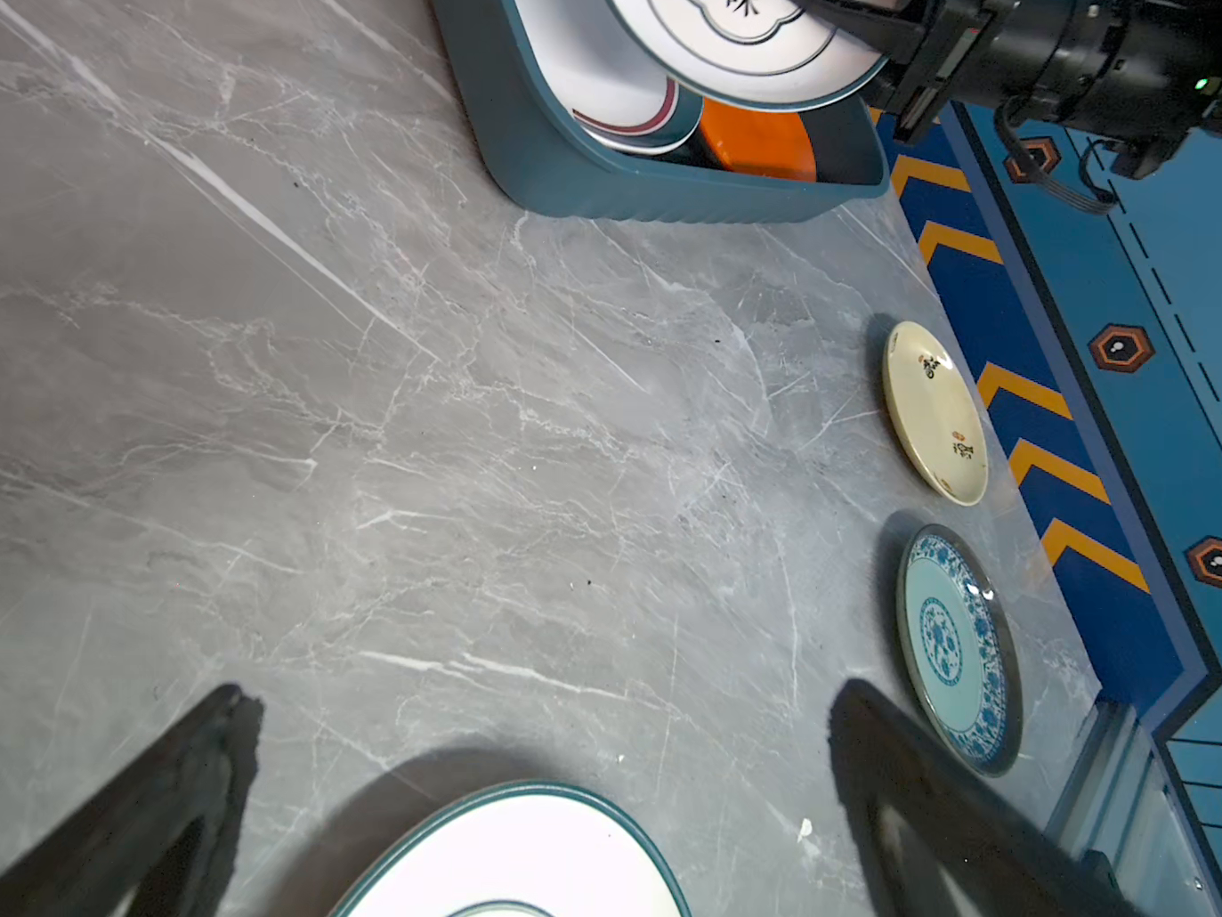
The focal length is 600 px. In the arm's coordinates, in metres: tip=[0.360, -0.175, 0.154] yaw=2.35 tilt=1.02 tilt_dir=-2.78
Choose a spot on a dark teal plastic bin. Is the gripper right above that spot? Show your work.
Dark teal plastic bin: pixel (557, 172)
Spot straight below the gripper: (304, 694)
Offset right in the picture ≈ 0.069 m
Offset up in the picture ≈ 0.205 m
Picture right, in the arm's axes = (cos(yaw), sin(yaw)) = (cos(2.35), sin(2.35)) = (-0.703, 0.711)
Picture up, in the arm's axes = (-sin(yaw), cos(yaw)) = (-0.711, -0.703)
Move = offset right * picture right + offset up * picture up = 0.069 * (-0.703, 0.711) + 0.205 * (-0.711, -0.703) = (-0.194, -0.095) m
New position = tip + move = (0.360, -0.175) + (-0.194, -0.095) = (0.166, -0.270) m
Distance to move = sqrt((-0.194)^2 + (-0.095)^2) = 0.216 m
Lined up (within 0.02 m)? 0.216 >= 0.02, so no
